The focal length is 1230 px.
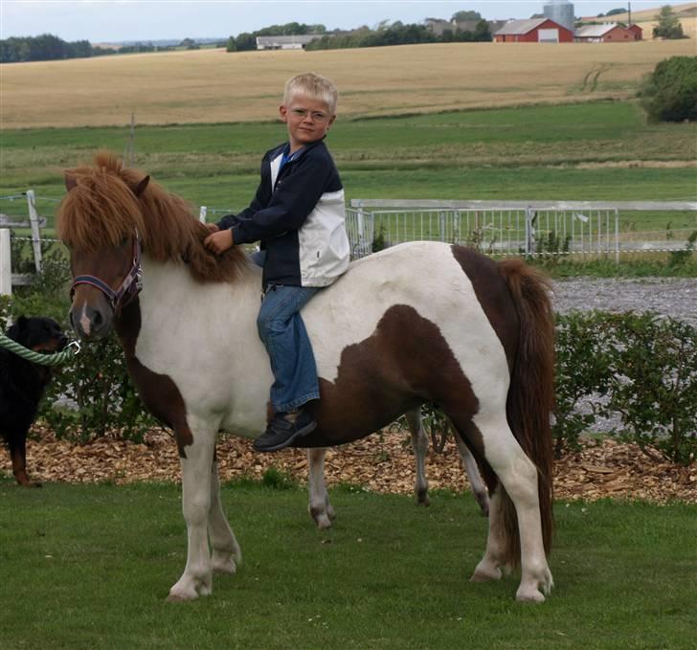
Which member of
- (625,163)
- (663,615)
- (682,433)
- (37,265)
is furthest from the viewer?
(625,163)

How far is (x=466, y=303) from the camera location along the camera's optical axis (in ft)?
20.6

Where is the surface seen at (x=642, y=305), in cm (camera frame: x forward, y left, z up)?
(1845, -440, 29)

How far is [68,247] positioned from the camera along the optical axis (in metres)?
6.25

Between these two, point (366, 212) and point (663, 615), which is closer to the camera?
point (663, 615)

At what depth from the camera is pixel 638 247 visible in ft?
82.5

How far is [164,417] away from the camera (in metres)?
6.52

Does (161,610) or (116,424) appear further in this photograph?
(116,424)

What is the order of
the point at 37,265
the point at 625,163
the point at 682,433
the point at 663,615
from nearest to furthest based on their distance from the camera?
the point at 663,615 → the point at 682,433 → the point at 37,265 → the point at 625,163

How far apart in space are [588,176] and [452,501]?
3912cm

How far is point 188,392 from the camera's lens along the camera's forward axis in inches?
251

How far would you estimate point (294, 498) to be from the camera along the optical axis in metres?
9.16

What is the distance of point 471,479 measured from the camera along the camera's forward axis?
829cm

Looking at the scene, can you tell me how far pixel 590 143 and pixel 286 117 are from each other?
168ft

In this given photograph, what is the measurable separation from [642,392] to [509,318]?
3190 mm

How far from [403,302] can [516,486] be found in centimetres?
110

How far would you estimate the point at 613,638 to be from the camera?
18.6 ft

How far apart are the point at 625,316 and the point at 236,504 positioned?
3.22m

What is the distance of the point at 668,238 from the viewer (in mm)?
26047

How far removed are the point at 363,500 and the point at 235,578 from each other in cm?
210

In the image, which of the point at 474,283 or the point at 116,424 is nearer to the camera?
the point at 474,283

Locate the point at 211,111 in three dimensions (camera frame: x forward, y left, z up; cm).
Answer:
(7069, 787, 1223)

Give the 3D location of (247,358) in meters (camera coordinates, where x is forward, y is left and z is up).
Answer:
(6.46, 0.53, -0.18)
